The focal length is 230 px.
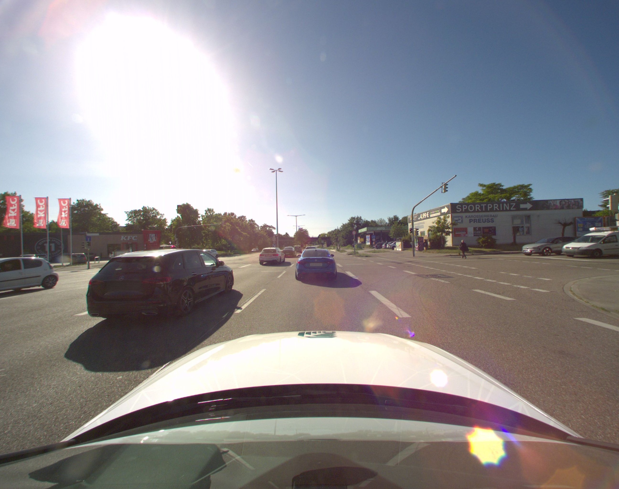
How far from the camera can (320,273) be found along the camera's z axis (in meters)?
9.50

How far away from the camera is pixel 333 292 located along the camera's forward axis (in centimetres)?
758

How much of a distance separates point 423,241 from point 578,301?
2830 centimetres

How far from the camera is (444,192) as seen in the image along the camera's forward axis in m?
20.2

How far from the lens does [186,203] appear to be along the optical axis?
162ft

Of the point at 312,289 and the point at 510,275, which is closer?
the point at 312,289

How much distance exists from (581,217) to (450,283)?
39466 millimetres

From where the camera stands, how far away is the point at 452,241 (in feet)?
106

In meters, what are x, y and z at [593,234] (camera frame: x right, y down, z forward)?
(20.21, -0.60, 16.76)

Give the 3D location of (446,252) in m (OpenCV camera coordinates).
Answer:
(16.32, 1.18, 28.51)

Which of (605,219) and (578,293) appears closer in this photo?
(578,293)

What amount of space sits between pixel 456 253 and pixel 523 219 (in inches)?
571

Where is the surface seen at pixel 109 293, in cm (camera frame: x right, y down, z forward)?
(-346, 85, 393)

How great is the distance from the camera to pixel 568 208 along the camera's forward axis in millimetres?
32226

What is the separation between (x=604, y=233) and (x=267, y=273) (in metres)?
23.4

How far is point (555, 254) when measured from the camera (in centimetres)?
2025

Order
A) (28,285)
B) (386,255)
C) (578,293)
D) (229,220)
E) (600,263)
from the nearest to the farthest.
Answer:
(578,293), (28,285), (600,263), (386,255), (229,220)

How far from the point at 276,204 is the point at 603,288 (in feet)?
119

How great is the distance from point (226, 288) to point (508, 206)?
128ft

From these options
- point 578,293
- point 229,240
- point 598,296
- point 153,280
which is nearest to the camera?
point 153,280

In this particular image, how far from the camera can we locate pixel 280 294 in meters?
7.46

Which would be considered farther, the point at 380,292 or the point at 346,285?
the point at 346,285

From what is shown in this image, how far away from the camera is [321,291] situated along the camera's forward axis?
7.73 metres
